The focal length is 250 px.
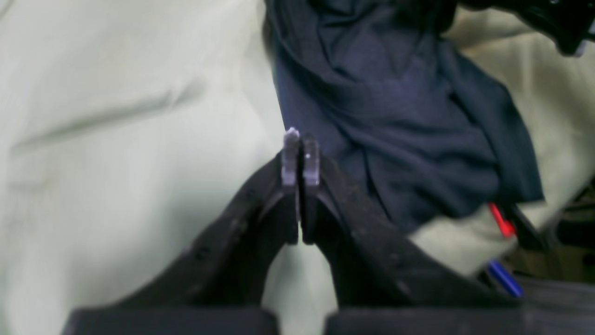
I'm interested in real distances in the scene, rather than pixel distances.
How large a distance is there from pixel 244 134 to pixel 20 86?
145mm

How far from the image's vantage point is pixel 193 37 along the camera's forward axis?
0.191 m

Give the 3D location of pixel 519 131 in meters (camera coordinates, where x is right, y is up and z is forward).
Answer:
(0.204, 0.036, 0.234)

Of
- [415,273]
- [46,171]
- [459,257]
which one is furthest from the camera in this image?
[459,257]

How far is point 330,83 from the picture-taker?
19.9 cm

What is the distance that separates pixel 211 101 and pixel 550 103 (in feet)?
1.150

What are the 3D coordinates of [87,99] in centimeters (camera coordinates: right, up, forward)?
(-14.5, 4.7, 16.8)

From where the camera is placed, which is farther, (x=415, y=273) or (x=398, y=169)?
(x=398, y=169)

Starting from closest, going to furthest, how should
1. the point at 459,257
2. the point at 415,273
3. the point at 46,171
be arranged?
1. the point at 415,273
2. the point at 46,171
3. the point at 459,257

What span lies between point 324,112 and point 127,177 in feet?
0.490

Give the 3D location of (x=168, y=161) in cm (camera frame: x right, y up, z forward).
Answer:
(-9.3, 0.6, 17.4)

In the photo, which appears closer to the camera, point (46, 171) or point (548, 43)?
point (46, 171)

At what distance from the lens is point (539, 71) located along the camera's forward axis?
0.277 m

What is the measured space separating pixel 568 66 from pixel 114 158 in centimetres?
46.9

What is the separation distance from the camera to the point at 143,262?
0.532 feet

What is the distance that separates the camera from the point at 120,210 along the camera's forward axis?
164 millimetres

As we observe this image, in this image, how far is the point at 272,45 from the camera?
0.205 metres

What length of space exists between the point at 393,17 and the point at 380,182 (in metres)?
0.150

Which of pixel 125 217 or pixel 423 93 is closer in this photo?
pixel 125 217

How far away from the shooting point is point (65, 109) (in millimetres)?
164

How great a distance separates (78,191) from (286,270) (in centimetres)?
14.5

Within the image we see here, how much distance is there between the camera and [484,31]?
26.3cm

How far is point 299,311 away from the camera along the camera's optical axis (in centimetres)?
17.8
